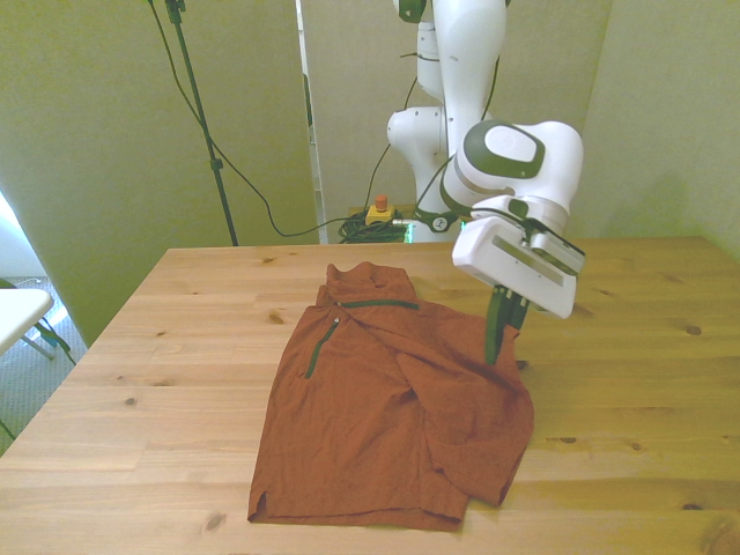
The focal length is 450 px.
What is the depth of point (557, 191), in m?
0.59
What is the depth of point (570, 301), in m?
0.62
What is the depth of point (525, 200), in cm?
57.8
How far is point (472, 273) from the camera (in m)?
0.59
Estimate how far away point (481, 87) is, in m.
0.72
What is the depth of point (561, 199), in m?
0.59
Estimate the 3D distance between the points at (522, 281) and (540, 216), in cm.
8.5
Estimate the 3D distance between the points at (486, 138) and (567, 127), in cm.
12.1
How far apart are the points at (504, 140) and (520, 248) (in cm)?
14.1
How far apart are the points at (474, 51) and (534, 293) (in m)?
0.37
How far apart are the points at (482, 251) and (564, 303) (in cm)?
15.2
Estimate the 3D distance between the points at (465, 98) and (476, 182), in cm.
19.4
